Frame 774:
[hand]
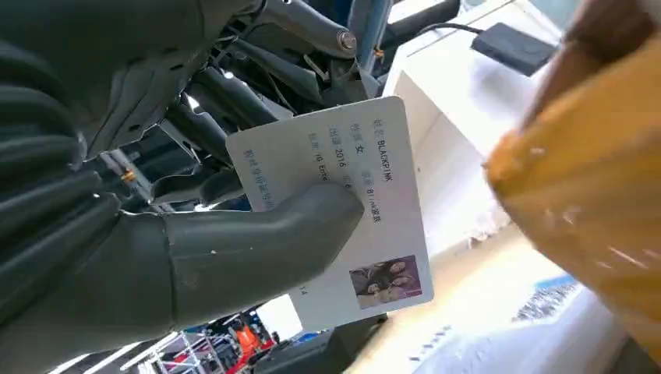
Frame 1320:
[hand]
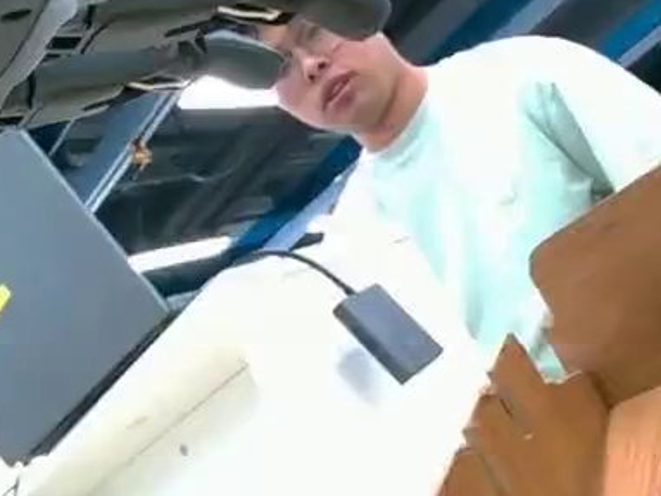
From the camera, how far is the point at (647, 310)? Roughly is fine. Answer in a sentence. The z-distance from the camera to the point at (647, 310) is 23 cm.
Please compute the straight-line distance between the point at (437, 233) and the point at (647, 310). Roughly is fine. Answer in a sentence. The direct distance between the point at (437, 233) and the point at (647, 310) works out to 65 cm.
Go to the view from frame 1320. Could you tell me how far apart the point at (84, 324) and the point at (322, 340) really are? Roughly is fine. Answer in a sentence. Measured in 3D, the distance from the point at (84, 324) to the point at (322, 340) is 20 cm.
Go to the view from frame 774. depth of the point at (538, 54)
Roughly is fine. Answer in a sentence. Seen from the camera, the point at (538, 54) lies at a depth of 31 cm.
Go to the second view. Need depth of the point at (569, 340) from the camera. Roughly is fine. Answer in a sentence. The range from the camera to the point at (569, 340) is 24 cm.
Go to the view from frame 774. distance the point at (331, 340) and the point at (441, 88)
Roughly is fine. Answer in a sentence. A string stretched from the point at (331, 340) to the point at (441, 88) would measure 29 cm.
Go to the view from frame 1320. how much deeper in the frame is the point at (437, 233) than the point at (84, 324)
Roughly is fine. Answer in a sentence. The difference in camera distance, the point at (437, 233) minus the point at (84, 324), is 29 cm.
